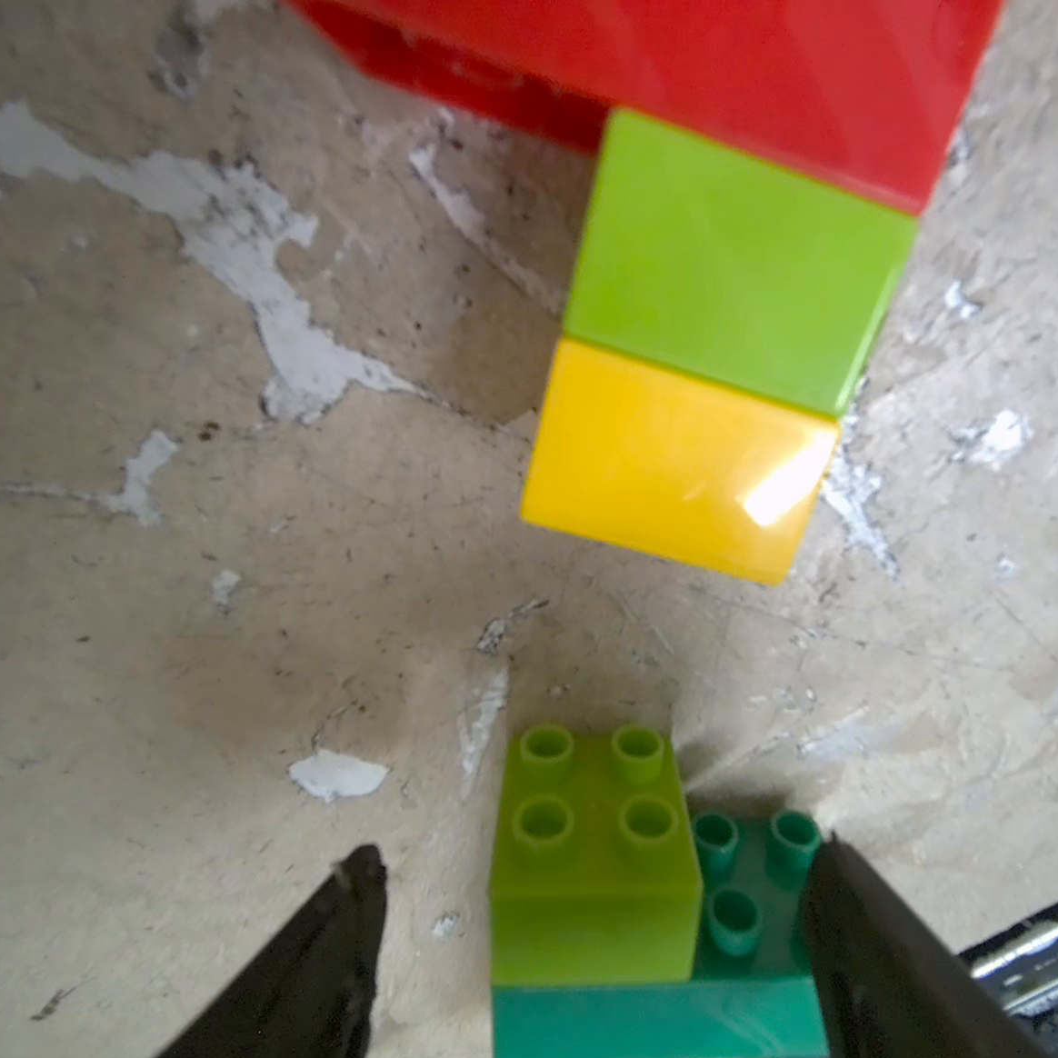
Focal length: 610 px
[request] How much is the width of the lime brick at <593, 906>?
[reply] 0.031 meters
[request] Is it the dark green body brick at <753, 879> or the lime brick at <593, 906> that's closer to the camera?
[reply] the lime brick
[request] what is distance of the table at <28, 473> to the camera
[reply] 0.095 meters
